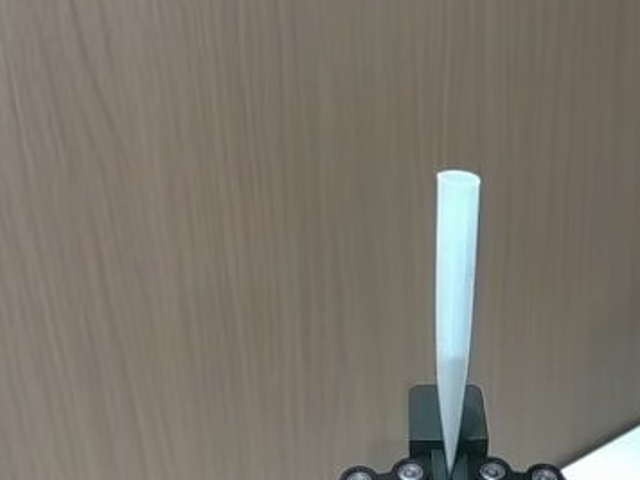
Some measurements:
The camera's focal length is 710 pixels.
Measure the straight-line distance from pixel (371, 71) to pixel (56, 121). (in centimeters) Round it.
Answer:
approx. 16 centimeters
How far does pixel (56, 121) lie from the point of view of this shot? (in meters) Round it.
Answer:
approx. 0.31 meters
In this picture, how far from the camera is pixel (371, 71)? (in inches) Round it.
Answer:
approx. 15 inches
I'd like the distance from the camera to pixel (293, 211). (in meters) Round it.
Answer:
approx. 0.37 meters
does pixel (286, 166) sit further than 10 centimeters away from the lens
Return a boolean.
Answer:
true
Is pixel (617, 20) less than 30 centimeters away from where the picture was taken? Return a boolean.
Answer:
false
